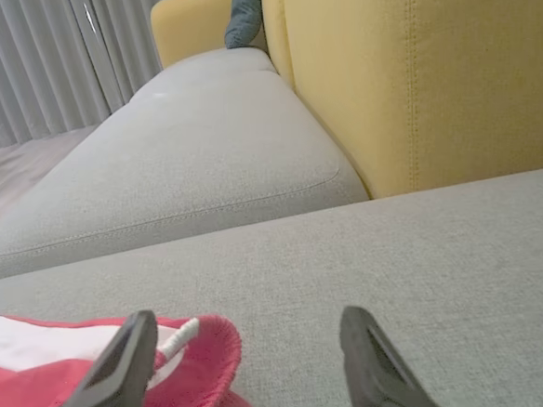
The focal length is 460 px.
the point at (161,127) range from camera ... 92.6 cm
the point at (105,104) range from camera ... 372.9 cm
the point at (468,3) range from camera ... 46.9 cm
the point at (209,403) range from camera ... 15.9 cm
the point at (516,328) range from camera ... 21.6 cm
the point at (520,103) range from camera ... 49.9 cm
